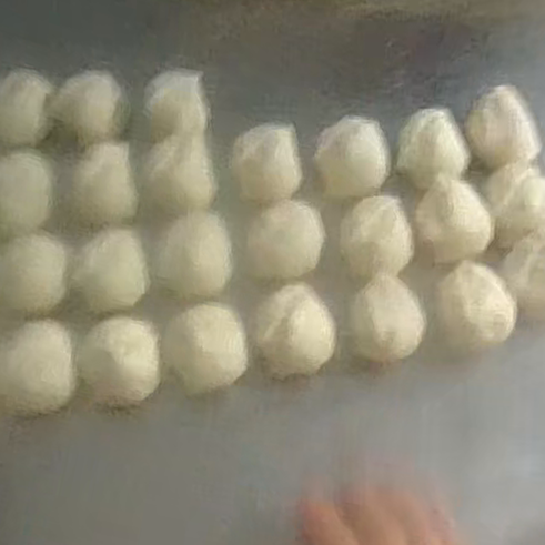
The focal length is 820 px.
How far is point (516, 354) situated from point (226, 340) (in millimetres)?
187

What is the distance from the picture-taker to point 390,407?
1.669 feet

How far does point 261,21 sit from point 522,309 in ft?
1.063

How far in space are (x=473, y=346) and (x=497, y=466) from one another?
0.074 meters

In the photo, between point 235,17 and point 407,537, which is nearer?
point 407,537

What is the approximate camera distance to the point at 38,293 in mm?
510

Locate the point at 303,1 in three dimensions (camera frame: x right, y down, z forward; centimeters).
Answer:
(2.5, -21.9, 67.4)

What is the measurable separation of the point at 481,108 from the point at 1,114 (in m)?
0.343

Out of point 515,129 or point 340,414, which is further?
point 515,129

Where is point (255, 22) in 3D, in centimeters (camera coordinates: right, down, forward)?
(-1.4, -20.5, 68.3)

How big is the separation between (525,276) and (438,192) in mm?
78

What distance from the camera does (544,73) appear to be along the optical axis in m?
0.658

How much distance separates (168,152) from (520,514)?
0.317m

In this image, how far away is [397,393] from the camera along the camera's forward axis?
1.683 feet

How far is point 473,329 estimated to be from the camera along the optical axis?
0.506 m

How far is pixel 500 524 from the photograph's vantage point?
18.96 inches

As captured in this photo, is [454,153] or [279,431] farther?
[454,153]

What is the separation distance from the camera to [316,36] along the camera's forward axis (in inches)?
26.72

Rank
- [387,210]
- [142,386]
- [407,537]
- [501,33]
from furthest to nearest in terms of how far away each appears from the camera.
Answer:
[501,33] > [387,210] > [142,386] > [407,537]

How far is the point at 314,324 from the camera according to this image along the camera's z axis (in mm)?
502

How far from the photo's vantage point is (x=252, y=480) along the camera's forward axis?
485 millimetres

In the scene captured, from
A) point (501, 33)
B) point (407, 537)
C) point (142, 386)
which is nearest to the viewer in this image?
point (407, 537)

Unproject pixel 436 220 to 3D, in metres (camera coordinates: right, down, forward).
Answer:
(0.108, -0.034, 0.544)
